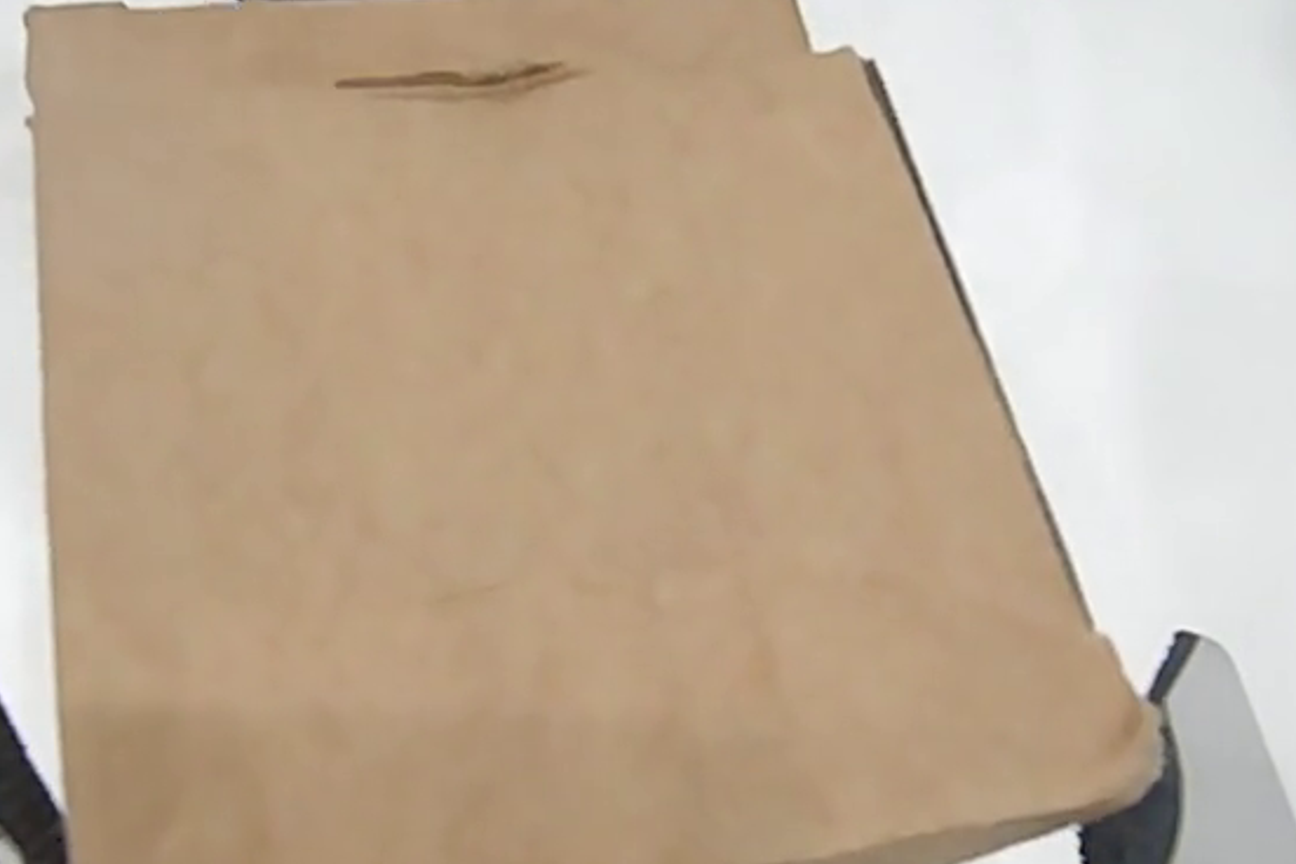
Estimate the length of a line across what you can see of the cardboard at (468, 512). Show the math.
Real span: about 8.3 cm
Opposite edges: (52, 535), (1035, 481)
Apparent span = sqrt((1035 - 52)^2 + (535 - 481)^2) = 984 px
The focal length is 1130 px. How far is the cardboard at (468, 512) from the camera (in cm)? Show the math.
Depth = focal length * real span / apparent span = 1130 * 8.3 / 984 = 9.5 cm
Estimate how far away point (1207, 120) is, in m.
0.239
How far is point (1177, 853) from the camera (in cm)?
9.1
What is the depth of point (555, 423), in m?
0.095
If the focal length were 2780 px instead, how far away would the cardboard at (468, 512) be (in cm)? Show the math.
Depth = focal length * real span / apparent span = 2780 * 8.3 / 984 = 23.4 cm
